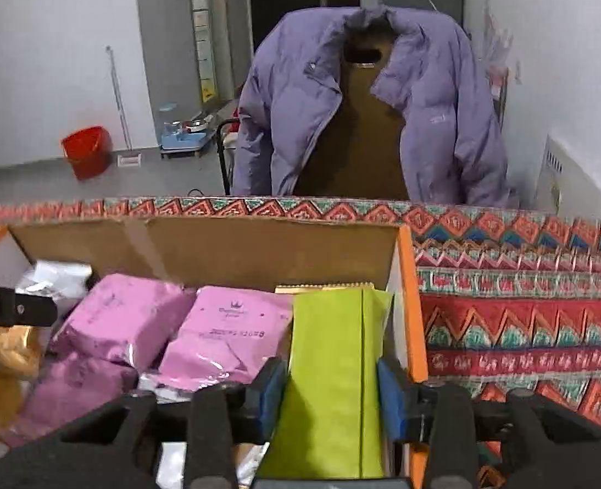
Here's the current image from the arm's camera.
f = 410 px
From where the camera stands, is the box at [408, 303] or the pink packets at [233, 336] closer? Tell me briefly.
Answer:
The box.
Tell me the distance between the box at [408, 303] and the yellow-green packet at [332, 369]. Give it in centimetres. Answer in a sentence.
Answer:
I'd say 4.6cm.
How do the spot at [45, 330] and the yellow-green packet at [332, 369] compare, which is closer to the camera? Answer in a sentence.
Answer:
That would be the yellow-green packet at [332, 369].
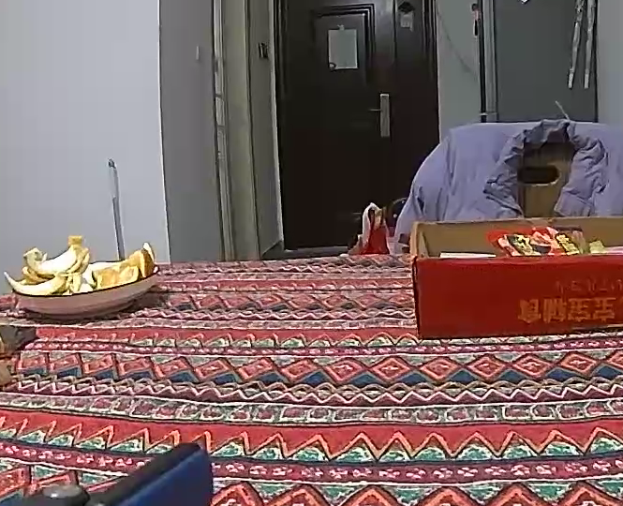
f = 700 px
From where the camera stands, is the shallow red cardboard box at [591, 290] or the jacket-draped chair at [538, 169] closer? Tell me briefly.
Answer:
The shallow red cardboard box.
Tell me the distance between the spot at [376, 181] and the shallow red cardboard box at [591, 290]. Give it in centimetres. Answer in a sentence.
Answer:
I'd say 458.3cm.
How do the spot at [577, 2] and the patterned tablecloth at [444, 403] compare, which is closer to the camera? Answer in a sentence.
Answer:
That would be the patterned tablecloth at [444, 403].
